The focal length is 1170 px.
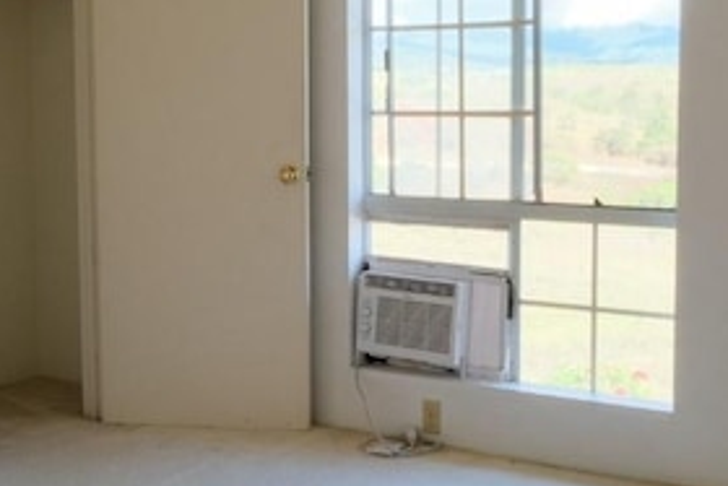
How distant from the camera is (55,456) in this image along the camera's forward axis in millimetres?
4072

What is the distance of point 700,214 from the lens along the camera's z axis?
3.52 metres

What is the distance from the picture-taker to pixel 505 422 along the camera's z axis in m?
3.96

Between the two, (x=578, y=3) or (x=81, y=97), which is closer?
(x=578, y=3)

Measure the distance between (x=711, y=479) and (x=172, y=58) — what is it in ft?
7.67

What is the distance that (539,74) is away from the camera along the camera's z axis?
3853mm

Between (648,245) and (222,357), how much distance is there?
1.62 m

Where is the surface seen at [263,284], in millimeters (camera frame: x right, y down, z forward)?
(-362, 150, 4285)

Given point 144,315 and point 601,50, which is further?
point 144,315

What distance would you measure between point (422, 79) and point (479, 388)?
110cm

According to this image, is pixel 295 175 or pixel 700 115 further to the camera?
pixel 295 175

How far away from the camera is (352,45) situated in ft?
13.7

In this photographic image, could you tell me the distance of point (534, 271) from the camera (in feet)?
13.1

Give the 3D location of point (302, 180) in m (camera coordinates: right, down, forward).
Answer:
(-0.22, -0.22, 4.19)

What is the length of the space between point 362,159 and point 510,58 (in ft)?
2.30

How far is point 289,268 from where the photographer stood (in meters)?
4.25

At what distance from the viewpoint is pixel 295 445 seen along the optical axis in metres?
4.13

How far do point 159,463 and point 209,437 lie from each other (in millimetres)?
322

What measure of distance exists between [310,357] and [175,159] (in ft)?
2.88

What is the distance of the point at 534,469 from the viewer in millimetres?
3832

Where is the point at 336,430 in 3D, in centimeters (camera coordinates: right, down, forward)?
(-10, 68, 431)
